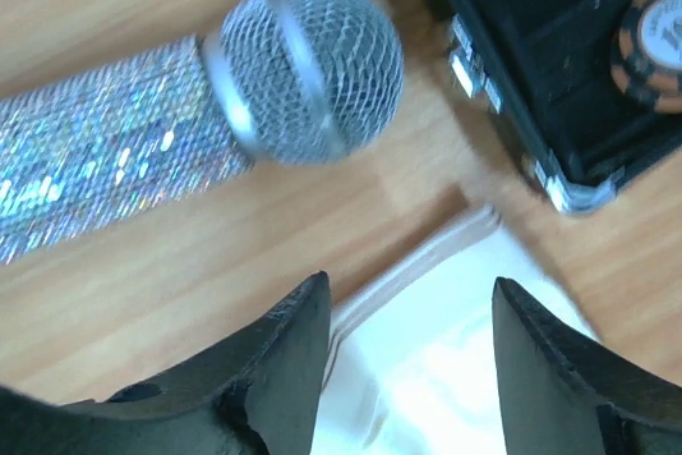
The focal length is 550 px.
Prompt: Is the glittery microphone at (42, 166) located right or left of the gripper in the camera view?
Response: Left.

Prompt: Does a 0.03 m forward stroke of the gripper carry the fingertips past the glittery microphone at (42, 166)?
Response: Yep.

